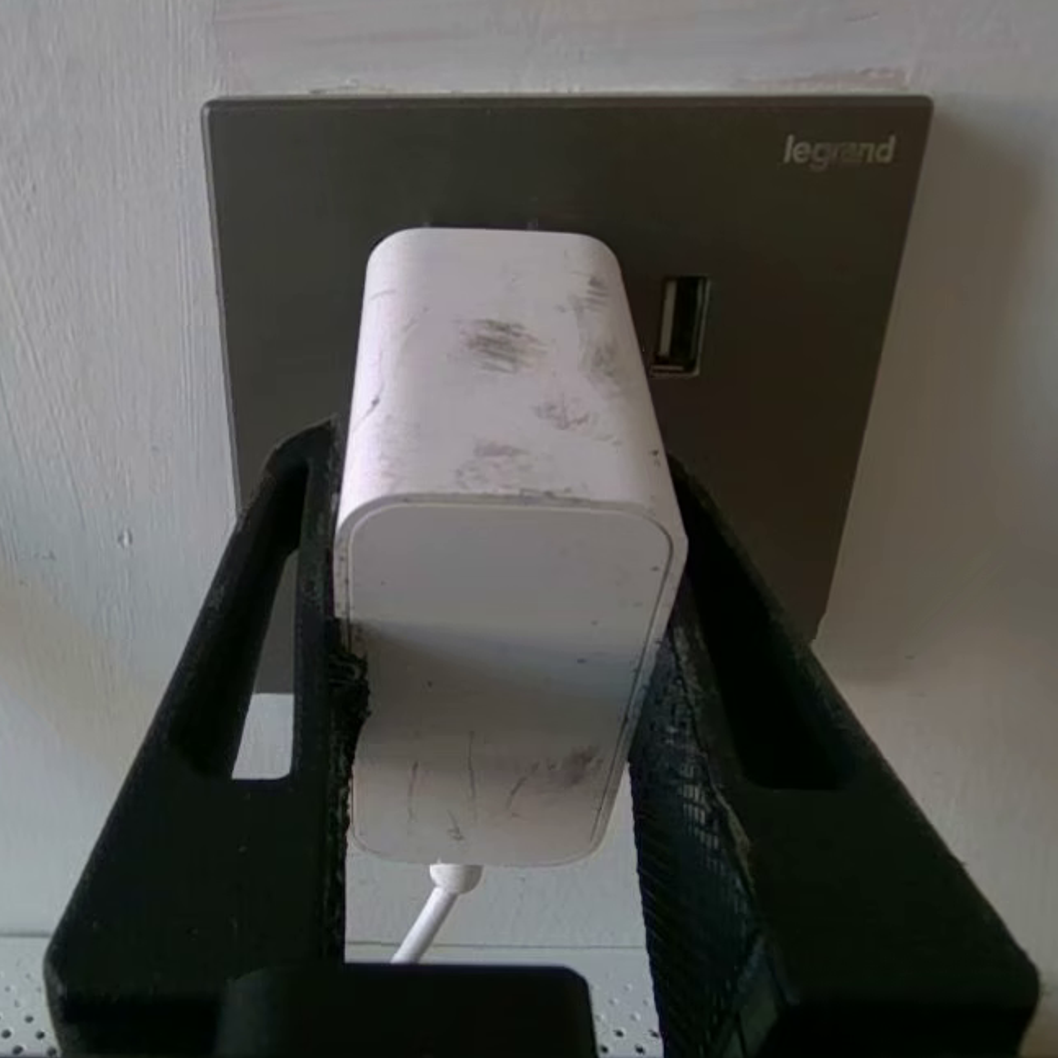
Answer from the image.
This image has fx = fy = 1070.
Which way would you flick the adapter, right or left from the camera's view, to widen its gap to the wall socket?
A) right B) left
B
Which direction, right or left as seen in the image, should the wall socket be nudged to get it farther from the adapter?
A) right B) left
A
